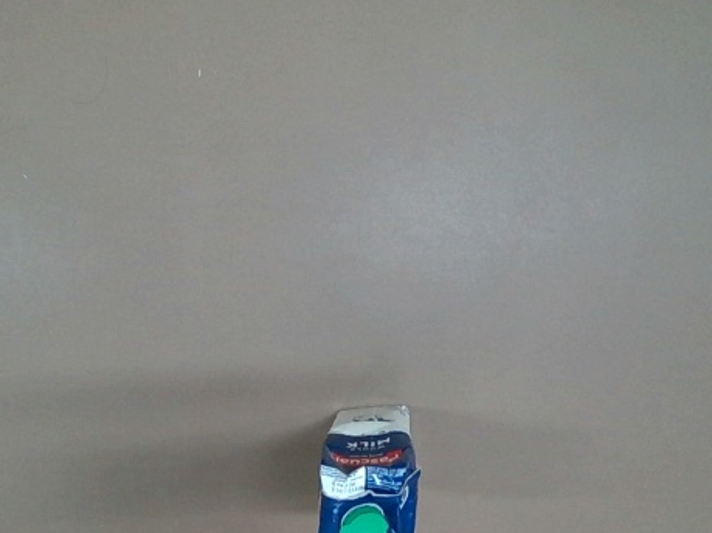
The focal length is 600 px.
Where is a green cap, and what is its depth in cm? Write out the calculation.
Pixel: (363, 527)
Endpoints: (340, 526), (388, 526)
Size in the image = 388 - 340 = 48 px
Actual size ≈ 3.4 cm
Depth = focal length · actual size / size in the image = 600 · 3.4 / 48 = 42.5 cm
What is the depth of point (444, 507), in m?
0.628
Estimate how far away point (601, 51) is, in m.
0.576
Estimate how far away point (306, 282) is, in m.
0.605
